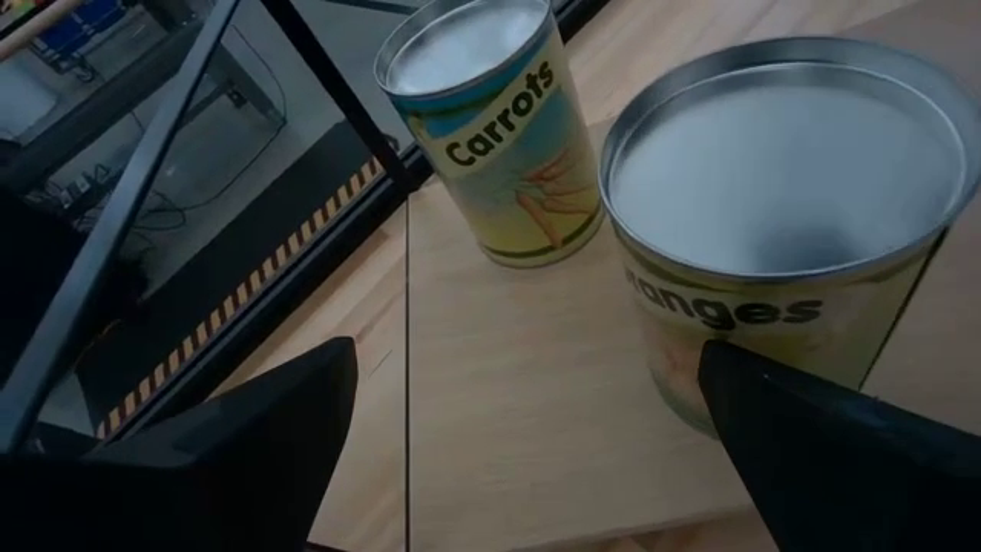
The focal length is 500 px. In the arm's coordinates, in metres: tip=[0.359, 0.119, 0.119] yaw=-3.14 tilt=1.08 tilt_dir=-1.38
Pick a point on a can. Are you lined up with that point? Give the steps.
Can: at (471, 66)
Going straight down, the gripper lands at: (606, 488)
Offset right in the picture ≈ -0.013 m
Offset up in the picture ≈ 0.113 m
Picture right, in the arm's axes = (cos(yaw), sin(yaw)) = (cos(-3.14), sin(-3.14)) = (-1.000, -0.002)
Picture up, in the arm's axes = (-sin(yaw), cos(yaw)) = (0.002, -1.000)
Move = offset right * picture right + offset up * picture up = -0.013 * (-1.000, -0.002) + 0.113 * (0.002, -1.000) = (0.013, -0.113) m
New position = tip + move = (0.359, 0.119) + (0.013, -0.113) = (0.372, 0.006) m
Length of the move = sqrt(0.013^2 + (-0.113)^2) = 0.114 m
Lined up (within 0.02 m)? 0.114 >= 0.02, so no
